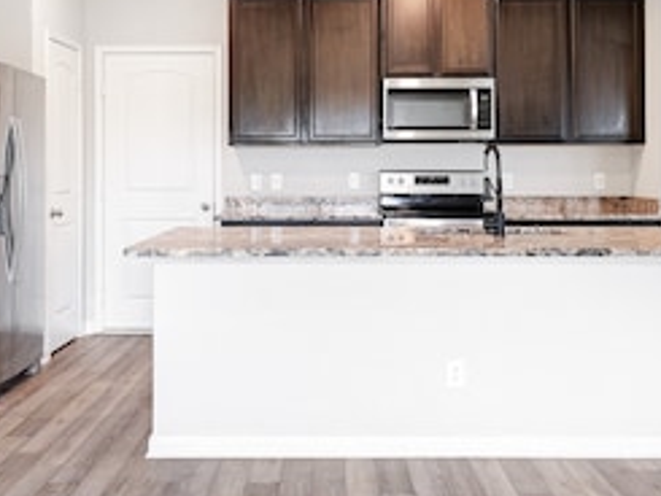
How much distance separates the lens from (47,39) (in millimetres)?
5384

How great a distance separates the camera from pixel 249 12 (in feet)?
19.0

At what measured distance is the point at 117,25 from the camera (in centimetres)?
614

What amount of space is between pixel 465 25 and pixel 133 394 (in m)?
3.16

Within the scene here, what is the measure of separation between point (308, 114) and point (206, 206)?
1.02 m

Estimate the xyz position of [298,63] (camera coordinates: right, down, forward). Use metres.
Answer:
(-0.23, -1.27, 5.85)

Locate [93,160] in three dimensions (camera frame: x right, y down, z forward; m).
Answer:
(-1.71, -0.64, 6.18)

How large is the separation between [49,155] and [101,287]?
1190mm

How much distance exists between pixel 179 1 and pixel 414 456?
12.6 ft

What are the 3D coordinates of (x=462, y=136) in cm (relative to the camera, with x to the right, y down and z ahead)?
(88, -77, 583)

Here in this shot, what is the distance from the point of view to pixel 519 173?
20.7 ft

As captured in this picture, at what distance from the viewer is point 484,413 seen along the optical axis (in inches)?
149

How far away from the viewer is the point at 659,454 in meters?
3.79

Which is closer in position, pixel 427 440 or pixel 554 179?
pixel 427 440

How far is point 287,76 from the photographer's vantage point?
5.85m

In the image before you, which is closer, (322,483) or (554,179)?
(322,483)

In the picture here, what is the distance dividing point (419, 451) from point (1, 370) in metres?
2.26

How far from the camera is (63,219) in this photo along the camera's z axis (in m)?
5.75

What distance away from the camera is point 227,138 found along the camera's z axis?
238 inches

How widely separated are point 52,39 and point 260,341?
290cm
